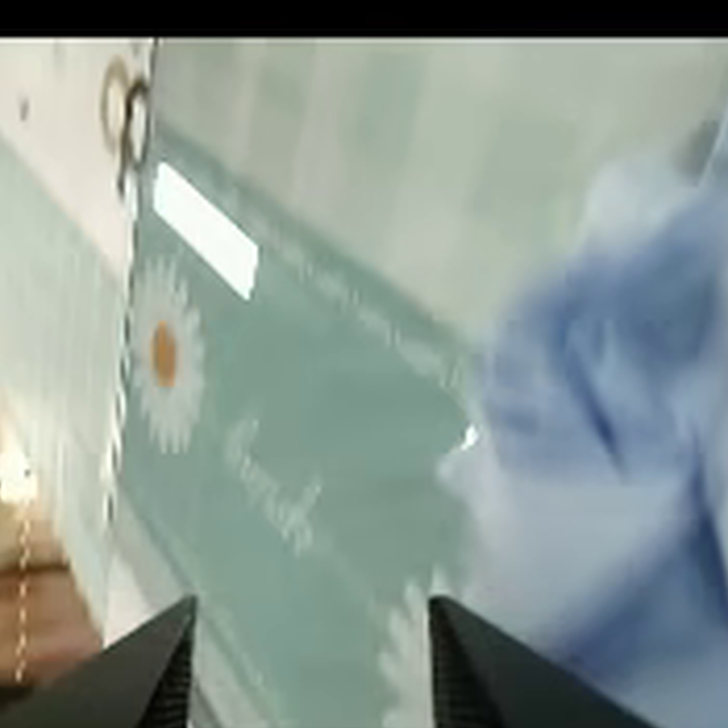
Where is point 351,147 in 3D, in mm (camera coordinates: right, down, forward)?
(-5, -86, 391)

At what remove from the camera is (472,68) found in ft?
1.066

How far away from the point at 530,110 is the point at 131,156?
1.258ft

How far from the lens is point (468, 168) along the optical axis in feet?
1.082

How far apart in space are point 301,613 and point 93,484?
34.5 centimetres

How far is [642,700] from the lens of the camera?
272 mm

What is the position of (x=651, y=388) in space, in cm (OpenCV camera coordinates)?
(7.8, 0.7, 26.4)

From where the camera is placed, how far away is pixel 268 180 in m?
0.457

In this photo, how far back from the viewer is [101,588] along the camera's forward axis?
0.740m

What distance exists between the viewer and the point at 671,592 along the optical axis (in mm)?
261

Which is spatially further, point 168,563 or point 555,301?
point 168,563

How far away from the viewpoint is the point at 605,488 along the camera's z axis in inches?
11.01

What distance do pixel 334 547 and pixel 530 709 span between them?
0.292m

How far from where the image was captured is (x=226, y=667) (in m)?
0.545

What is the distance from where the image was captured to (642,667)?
0.271 metres

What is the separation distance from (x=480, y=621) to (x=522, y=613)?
0.472ft

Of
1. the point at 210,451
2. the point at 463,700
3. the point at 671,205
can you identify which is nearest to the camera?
the point at 463,700

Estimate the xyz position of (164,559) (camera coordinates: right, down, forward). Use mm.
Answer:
(-134, 131, 626)

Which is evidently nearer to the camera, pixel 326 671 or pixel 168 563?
pixel 326 671

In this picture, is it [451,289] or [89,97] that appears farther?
[89,97]

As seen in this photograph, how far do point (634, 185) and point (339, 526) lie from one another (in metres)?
0.213

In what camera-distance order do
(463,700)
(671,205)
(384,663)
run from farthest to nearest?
(384,663) > (671,205) > (463,700)

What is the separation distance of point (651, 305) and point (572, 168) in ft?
0.168
